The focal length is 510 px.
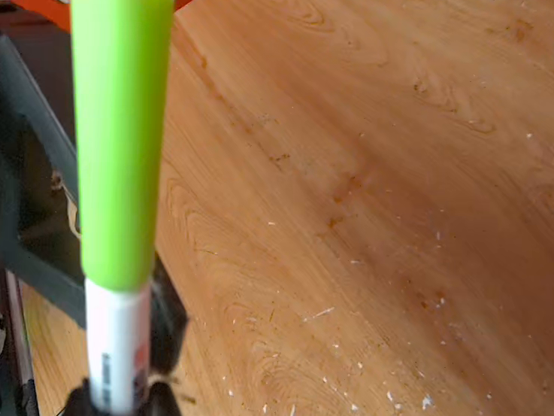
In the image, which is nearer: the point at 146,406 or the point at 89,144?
the point at 89,144

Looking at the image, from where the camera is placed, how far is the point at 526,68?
44.2 cm

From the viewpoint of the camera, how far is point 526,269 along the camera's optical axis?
369mm

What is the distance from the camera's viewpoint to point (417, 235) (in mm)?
391

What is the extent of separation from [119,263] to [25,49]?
0.07 metres

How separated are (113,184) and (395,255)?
340 mm

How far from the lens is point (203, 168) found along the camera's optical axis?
463 mm

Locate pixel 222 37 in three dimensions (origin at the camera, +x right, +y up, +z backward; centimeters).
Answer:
(-5.9, 17.5, -55.0)

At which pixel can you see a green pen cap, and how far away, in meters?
[122, 132], 0.058 meters

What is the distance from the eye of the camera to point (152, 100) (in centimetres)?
5.8

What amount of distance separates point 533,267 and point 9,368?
37.2 centimetres

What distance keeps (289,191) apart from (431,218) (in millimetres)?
99

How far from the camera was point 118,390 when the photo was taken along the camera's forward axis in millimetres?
81

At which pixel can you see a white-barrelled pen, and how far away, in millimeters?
(118, 359), 79 millimeters

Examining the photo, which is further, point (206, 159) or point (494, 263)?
point (206, 159)

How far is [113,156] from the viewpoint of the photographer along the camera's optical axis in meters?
0.06

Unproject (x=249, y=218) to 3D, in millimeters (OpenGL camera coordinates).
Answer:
(-26, -7, -426)

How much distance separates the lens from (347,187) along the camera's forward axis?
1.382ft

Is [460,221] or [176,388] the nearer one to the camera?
[176,388]
